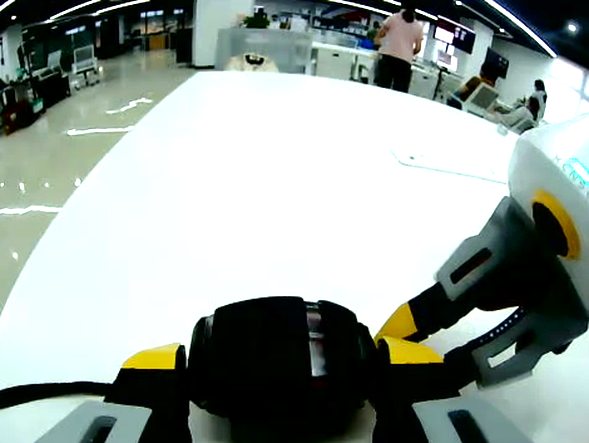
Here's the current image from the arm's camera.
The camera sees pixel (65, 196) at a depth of 142.9 centimetres.
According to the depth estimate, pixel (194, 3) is 381.6 centimetres from the camera.
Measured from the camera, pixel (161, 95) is 308.6 centimetres away.
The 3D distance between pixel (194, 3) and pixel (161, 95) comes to 279.2 centimetres.
